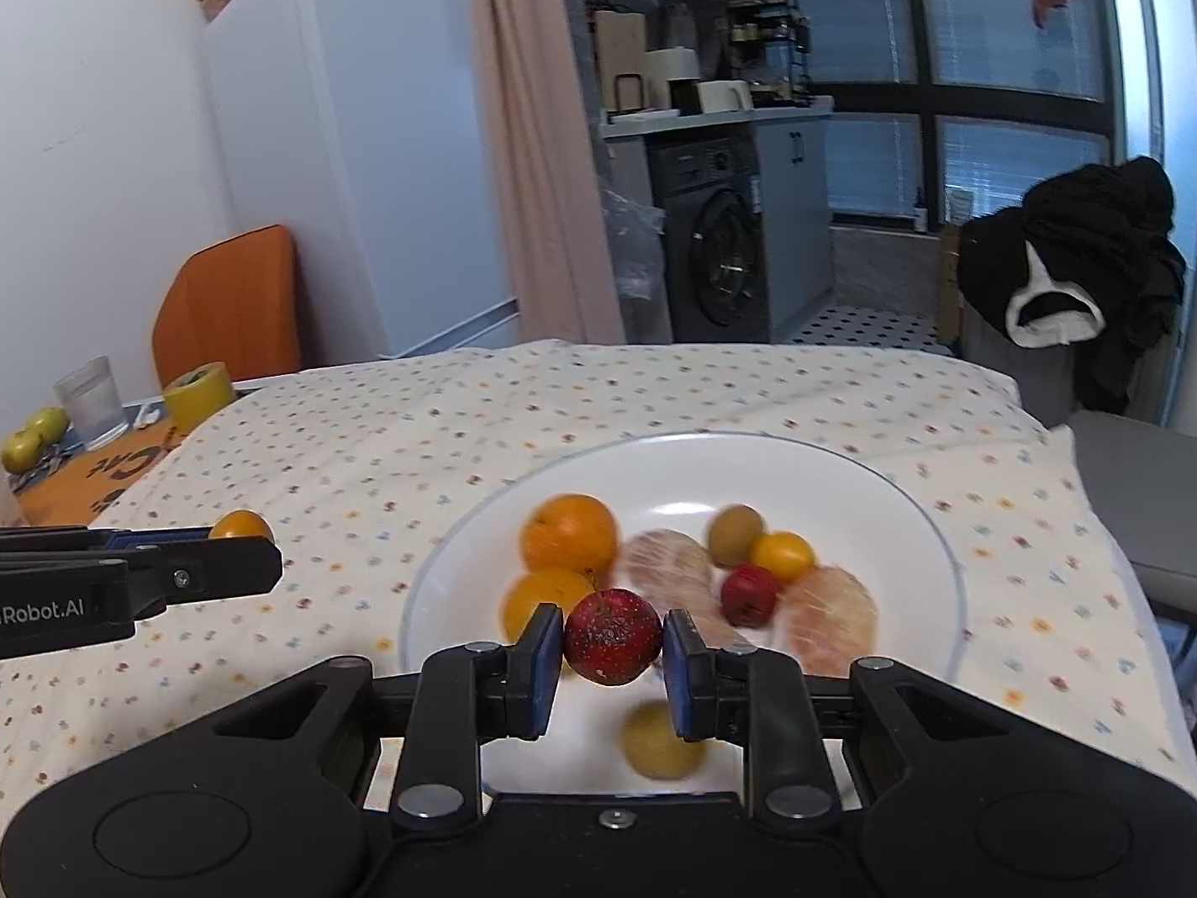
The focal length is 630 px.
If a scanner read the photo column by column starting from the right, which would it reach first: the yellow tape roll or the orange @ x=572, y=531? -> the orange
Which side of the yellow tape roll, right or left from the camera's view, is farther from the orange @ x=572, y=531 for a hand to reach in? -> left
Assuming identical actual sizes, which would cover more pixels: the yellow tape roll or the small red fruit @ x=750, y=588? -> the small red fruit
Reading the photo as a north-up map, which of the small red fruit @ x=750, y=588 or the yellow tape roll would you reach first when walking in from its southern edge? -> the small red fruit
